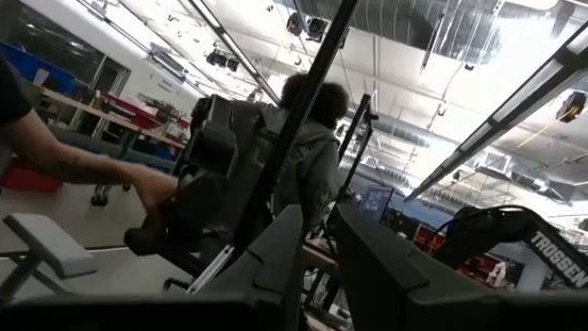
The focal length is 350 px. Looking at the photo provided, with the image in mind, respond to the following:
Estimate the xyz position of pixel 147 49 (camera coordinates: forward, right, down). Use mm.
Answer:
(4972, -2145, -1694)

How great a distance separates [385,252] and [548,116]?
14.015 feet

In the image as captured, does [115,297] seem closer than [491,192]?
Yes

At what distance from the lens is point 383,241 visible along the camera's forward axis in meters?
0.080

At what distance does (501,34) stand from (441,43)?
1.331 feet

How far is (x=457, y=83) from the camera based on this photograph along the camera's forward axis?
356.6cm

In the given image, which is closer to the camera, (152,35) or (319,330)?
(319,330)

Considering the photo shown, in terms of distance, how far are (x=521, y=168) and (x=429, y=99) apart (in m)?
1.682

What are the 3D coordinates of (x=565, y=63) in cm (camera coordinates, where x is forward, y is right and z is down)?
(186.2, 147.8, -55.6)

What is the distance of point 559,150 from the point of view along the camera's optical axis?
3919 mm

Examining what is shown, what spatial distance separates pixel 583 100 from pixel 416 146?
7.252 feet

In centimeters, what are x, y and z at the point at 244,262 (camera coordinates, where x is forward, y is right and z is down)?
(6.9, -1.0, 1.9)

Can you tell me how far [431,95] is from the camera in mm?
4025

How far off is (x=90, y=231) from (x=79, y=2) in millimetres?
3280

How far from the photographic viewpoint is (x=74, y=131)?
321.6cm

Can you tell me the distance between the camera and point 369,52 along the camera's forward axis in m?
3.750

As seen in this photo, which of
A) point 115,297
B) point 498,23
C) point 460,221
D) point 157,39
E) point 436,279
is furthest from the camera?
point 157,39

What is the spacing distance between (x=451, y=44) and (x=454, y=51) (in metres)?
0.082

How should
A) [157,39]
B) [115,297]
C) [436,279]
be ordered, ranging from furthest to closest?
[157,39] > [436,279] > [115,297]

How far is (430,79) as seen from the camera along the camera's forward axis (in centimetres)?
372.7

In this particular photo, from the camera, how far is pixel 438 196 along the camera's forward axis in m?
5.084

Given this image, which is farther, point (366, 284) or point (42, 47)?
point (42, 47)

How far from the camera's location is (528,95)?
2.294m
